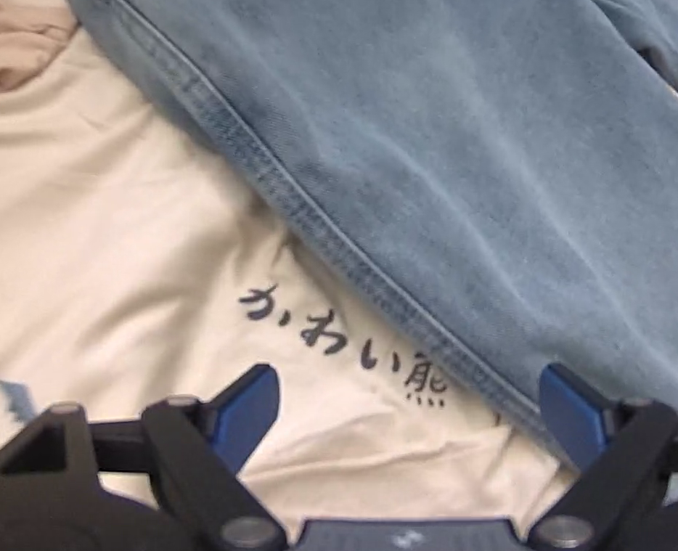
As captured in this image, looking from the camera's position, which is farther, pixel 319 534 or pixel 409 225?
pixel 409 225

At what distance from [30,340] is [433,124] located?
0.208 metres

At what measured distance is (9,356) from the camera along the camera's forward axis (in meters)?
0.188

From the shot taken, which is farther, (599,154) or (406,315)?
(599,154)

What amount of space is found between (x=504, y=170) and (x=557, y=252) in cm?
4.6

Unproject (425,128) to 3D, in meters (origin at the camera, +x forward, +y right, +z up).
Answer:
(0.251, 0.041, 0.071)

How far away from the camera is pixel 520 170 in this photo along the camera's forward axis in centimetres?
24.9

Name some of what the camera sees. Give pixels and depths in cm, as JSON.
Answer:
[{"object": "cream printed bedsheet", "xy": [51, 207], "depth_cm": 21.2}]

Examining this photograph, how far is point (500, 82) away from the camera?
0.270 metres

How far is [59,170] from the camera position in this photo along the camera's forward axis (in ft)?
0.714

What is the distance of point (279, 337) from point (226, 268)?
0.121ft

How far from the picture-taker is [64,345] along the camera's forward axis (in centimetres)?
19.3

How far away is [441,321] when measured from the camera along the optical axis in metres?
0.210

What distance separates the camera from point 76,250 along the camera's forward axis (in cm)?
20.9

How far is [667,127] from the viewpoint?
26.2cm

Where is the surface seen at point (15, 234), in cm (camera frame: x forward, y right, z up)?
(20.6, -14.4, 1.5)

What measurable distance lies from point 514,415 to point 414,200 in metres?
0.100

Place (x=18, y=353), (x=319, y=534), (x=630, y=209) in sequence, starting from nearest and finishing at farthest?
(x=319, y=534), (x=18, y=353), (x=630, y=209)
